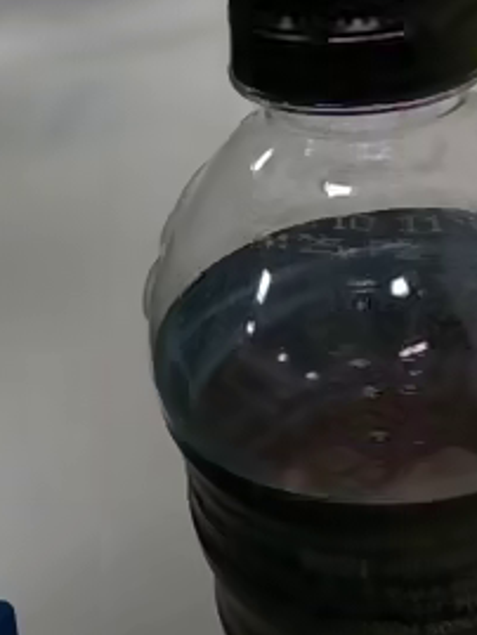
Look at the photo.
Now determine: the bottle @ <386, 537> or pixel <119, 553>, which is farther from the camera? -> pixel <119, 553>
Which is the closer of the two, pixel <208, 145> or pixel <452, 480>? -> pixel <452, 480>
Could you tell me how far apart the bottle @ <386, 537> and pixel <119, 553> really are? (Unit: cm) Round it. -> approximately 16 cm
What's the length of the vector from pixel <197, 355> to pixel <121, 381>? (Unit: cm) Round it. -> approximately 21 cm
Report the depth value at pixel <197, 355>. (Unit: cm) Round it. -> approximately 12 cm
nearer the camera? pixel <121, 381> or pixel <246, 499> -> pixel <246, 499>
